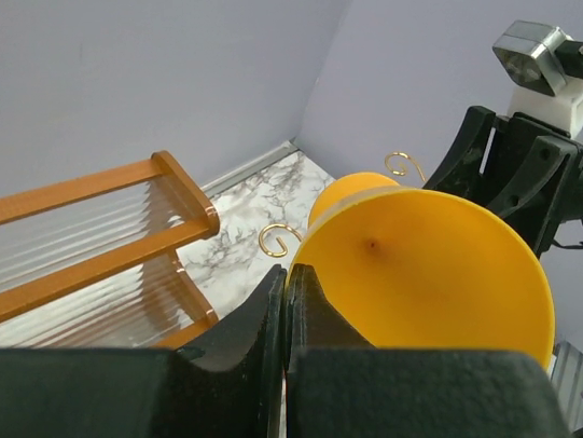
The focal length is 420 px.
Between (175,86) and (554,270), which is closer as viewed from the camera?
(175,86)

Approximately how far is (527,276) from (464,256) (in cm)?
2.6

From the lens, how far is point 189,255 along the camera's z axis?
0.725 meters

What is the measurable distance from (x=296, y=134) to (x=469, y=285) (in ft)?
2.972

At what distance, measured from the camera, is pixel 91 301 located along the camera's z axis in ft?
2.025

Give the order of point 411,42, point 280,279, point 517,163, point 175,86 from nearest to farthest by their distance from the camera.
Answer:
point 280,279, point 517,163, point 175,86, point 411,42

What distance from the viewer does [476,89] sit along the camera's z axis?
2.418 feet

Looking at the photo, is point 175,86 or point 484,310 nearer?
point 484,310

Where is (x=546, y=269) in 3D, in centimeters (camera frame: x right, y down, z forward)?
(50.2, 9.8, 80.1)

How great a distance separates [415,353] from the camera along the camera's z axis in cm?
3.3

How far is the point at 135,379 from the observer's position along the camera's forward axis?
0.033 meters

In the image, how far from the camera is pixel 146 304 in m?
0.608

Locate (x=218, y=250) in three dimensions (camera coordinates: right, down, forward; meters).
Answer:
(-0.128, 0.056, 0.747)

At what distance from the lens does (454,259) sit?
6.56 inches

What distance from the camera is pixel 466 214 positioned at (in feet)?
0.494

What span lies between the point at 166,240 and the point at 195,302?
12.9 cm

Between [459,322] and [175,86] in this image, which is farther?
[175,86]

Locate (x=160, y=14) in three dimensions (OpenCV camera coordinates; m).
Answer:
(-0.157, -0.244, 0.509)

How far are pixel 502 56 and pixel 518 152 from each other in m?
0.065

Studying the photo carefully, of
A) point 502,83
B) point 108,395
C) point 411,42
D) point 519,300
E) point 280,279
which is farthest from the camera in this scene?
point 411,42

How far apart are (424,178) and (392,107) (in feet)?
0.532

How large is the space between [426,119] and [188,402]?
0.858 meters

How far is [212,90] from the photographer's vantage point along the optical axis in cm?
67.9
